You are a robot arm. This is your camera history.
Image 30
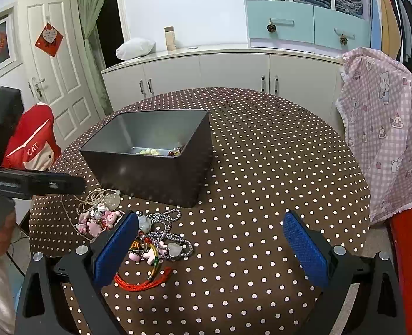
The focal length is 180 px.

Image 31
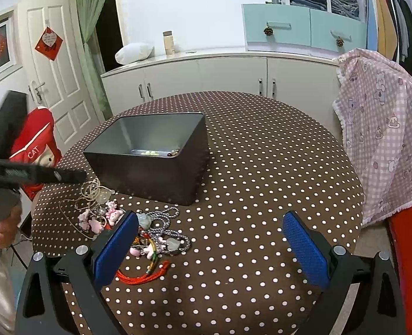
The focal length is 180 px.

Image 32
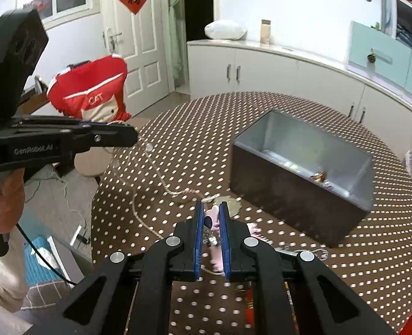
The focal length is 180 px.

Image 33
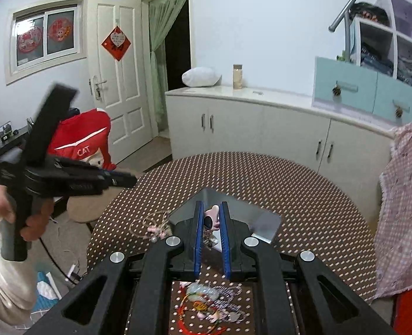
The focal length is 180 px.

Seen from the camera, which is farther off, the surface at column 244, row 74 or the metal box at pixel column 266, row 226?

The surface at column 244, row 74

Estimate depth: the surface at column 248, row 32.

112.9 cm

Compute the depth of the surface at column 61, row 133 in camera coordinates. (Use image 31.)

143.3 cm

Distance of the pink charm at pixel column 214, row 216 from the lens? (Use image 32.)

12.0 cm

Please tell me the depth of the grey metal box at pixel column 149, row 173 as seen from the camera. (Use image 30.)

16.7 cm

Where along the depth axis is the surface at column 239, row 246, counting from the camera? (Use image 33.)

7.4 cm

